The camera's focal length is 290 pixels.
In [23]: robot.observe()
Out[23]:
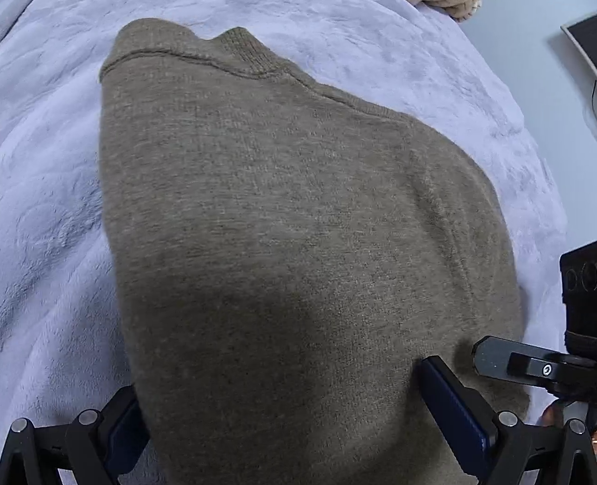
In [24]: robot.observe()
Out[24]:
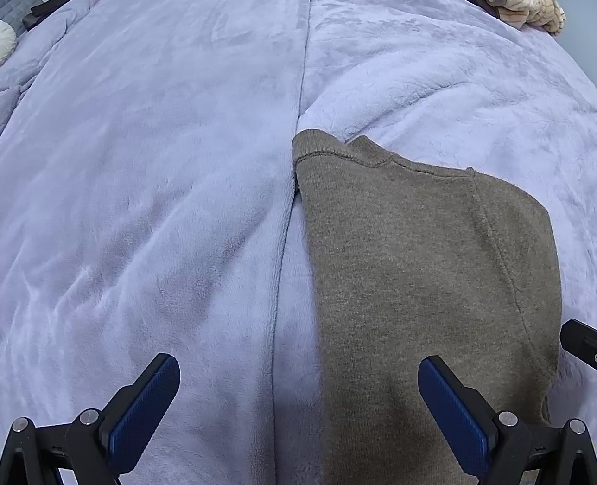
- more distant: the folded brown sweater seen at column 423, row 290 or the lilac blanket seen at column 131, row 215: lilac blanket
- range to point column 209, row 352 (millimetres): 190
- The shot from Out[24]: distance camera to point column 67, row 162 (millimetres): 245
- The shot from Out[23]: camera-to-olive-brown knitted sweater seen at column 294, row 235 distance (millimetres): 98
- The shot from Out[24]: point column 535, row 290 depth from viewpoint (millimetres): 172
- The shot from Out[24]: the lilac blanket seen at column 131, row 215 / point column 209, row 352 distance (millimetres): 139
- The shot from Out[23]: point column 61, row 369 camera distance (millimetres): 72
